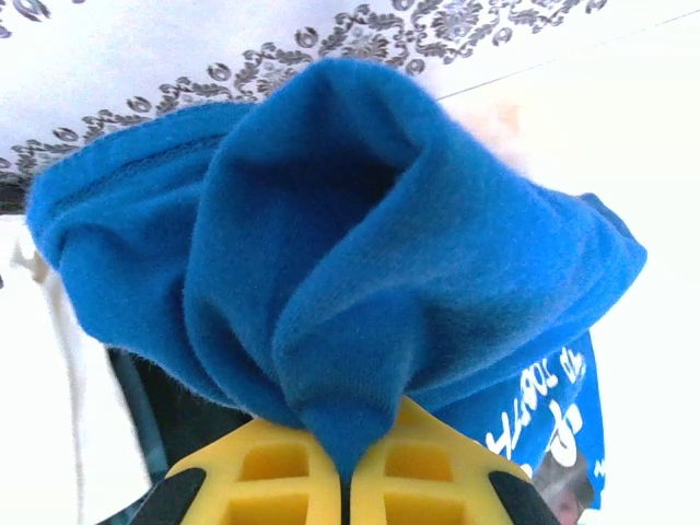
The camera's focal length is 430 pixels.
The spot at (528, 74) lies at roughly 318 mm from the camera.
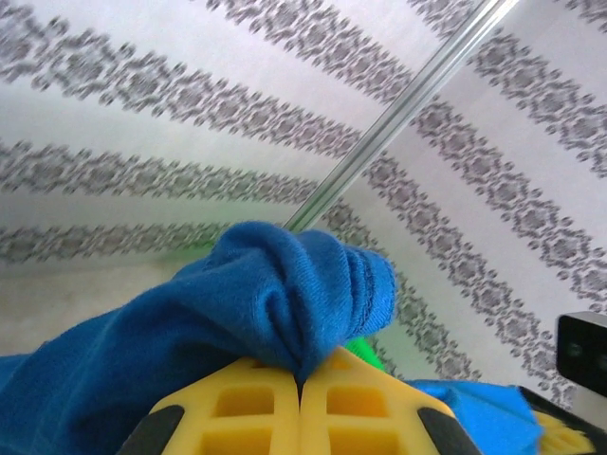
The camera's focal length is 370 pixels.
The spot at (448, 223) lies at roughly 667 mm from the camera.
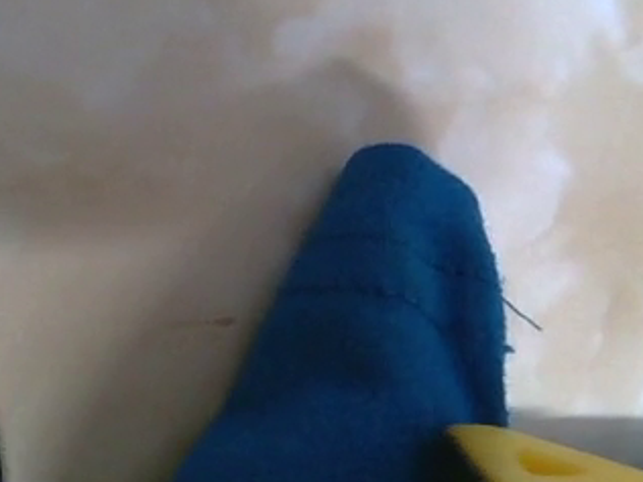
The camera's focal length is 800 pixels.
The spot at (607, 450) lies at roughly 161 mm from the camera.
